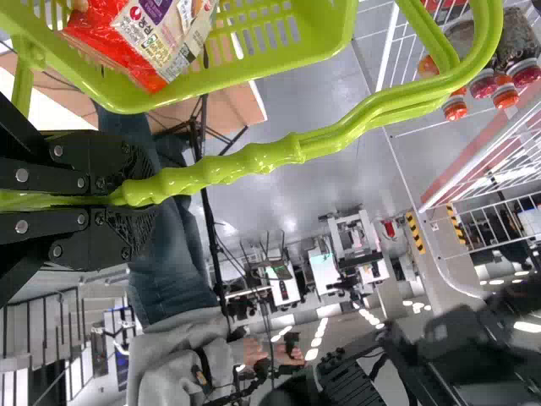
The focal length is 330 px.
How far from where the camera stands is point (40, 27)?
244 mm

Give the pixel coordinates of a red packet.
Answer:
[161, 33]

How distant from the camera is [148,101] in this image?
13.05 inches

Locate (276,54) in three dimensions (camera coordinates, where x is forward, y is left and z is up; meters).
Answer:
(0.326, -0.007, 0.143)

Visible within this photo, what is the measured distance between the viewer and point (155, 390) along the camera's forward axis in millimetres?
977

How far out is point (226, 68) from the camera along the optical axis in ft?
1.081

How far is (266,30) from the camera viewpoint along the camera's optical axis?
13.03 inches

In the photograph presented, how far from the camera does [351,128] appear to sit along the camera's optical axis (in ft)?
0.519

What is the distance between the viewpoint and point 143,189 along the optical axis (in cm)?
14.7

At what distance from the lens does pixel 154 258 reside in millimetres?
1075

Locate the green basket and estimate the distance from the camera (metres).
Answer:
(253, 74), 0.325 metres
